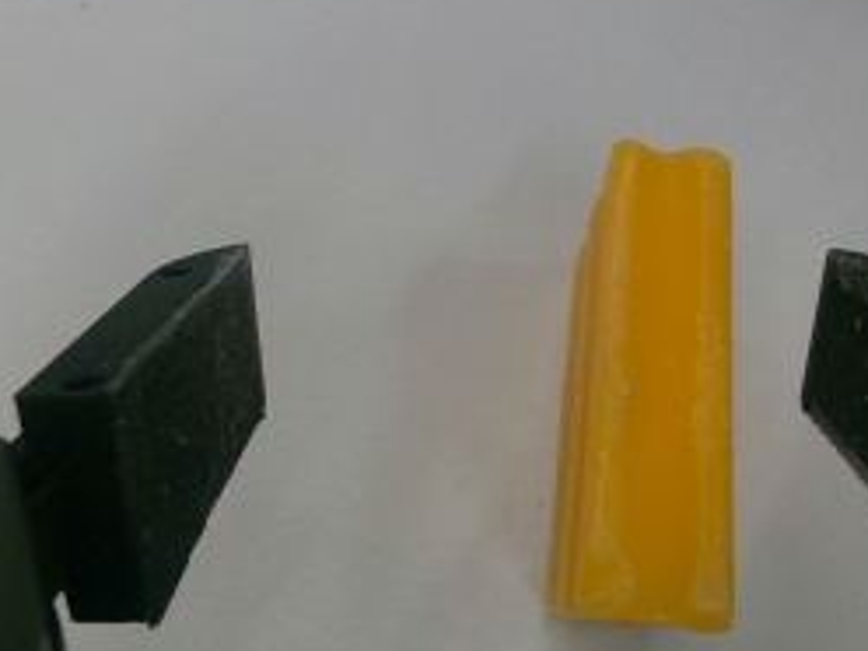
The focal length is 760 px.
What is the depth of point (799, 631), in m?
0.202
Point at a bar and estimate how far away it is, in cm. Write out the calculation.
Position in the image: (649, 386)
Endpoints: (638, 623), (676, 152)
Apparent size = √((676 - 638)² + (623 - 152)²) = 473 px
True size ≈ 10.9 cm
Distance = focal length × true size / apparent size = 760 × 10.9 / 473 = 17.5 cm
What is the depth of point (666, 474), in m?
0.155
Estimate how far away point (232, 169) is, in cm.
25.5
